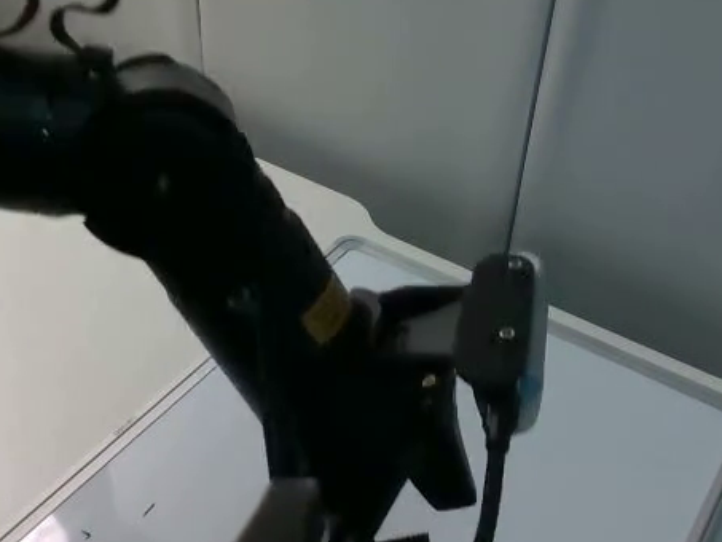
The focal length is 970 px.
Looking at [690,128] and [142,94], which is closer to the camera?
[142,94]

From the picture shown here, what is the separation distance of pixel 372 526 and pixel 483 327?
86 millimetres

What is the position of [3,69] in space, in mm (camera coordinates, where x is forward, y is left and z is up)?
(282, 102, 58)

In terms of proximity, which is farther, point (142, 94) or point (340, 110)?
point (340, 110)

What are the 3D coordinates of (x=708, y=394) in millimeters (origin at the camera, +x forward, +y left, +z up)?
(764, -272, -97)

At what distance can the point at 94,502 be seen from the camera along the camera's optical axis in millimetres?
655

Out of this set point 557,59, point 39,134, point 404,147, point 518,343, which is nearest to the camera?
point 39,134

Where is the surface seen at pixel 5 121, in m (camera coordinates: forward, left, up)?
(0.278, 0.101, 0.042)

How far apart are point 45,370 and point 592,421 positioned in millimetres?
422

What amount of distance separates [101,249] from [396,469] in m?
0.575

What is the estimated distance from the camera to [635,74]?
768 mm

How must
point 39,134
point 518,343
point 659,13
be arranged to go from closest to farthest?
1. point 39,134
2. point 518,343
3. point 659,13

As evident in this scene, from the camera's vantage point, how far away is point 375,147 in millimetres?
970

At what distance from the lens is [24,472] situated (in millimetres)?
678

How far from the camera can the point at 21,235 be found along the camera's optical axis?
888 mm

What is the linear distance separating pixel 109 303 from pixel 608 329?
452 mm

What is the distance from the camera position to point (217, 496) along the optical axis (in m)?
0.663

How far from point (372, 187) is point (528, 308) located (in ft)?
2.122

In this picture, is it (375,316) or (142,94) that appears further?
(375,316)

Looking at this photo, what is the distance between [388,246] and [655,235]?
0.235m

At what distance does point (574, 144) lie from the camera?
32.74 inches

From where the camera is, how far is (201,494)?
664 mm

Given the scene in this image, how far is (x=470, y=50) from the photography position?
33.32 inches
